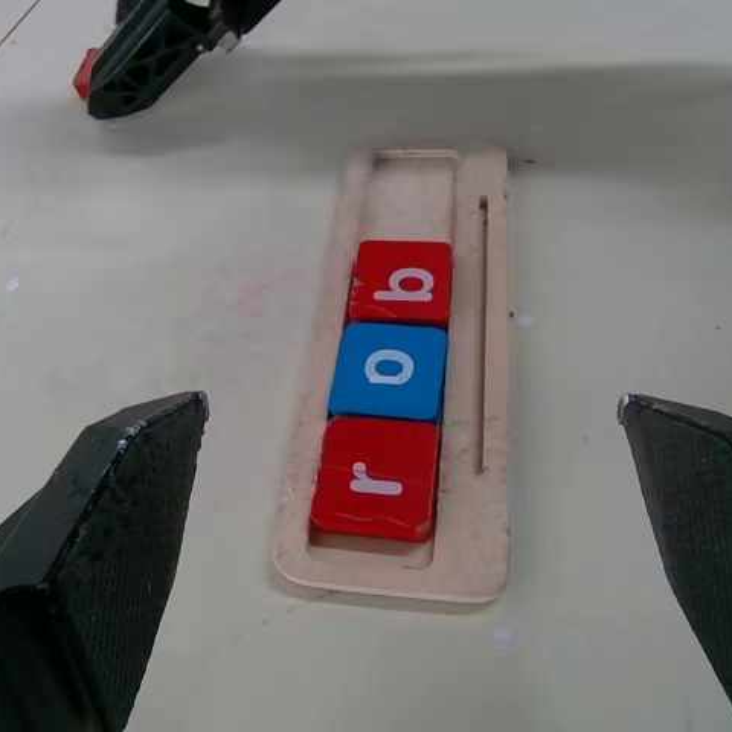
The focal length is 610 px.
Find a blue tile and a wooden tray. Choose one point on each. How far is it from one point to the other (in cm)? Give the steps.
Blue tile: pixel (388, 374), depth ≈ 17.2 cm
Wooden tray: pixel (401, 194), depth ≈ 22.0 cm
Gap in the image plane ≈ 6.6 cm
Depth gap = 22.0 - 17.2 = 4.8 cm
Total distance = √(gap in the image plane² + depth gap²) = √(6.6² + 4.8²) = 8.2 cm
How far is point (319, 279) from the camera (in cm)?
20.5
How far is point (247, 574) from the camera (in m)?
0.154
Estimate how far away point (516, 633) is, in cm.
14.0
